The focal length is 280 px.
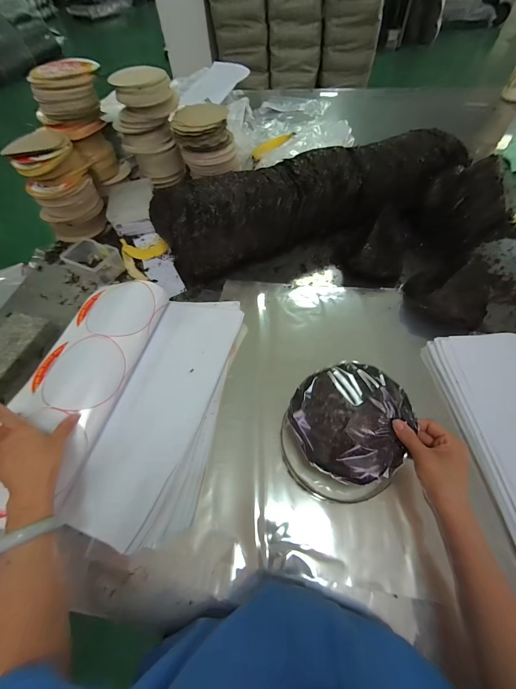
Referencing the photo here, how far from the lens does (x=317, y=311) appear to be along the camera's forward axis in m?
0.627

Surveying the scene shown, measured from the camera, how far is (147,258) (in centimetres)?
75.1

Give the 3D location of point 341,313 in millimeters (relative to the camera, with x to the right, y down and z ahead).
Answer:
(186, -70, 615)

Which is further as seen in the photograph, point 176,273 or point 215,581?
point 176,273

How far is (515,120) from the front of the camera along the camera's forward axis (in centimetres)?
123.7

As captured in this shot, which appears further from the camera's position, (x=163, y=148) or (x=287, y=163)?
(x=163, y=148)

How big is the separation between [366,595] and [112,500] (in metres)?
0.392

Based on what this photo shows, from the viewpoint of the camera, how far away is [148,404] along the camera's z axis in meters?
0.509

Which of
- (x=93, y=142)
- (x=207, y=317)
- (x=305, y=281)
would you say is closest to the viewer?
(x=207, y=317)

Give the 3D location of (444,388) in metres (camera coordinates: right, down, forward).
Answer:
(0.342, 0.082, 0.508)

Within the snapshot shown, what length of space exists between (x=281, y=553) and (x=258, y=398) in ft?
0.779

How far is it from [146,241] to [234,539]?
2.467ft

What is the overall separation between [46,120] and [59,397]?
0.763m

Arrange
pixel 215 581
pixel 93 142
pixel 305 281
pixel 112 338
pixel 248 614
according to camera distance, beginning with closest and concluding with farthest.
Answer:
pixel 248 614 → pixel 215 581 → pixel 112 338 → pixel 305 281 → pixel 93 142

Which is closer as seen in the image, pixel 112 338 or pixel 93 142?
pixel 112 338

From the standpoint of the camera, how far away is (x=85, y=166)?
723 millimetres

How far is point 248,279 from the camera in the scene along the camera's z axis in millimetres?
718

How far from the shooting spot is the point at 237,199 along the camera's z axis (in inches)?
23.57

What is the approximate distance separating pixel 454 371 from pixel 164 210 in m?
0.673

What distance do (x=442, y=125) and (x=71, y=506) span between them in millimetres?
1749

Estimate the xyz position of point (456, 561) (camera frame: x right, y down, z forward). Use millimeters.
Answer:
(233, 256, 326)

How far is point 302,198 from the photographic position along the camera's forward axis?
0.642 metres

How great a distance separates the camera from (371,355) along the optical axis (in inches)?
22.24
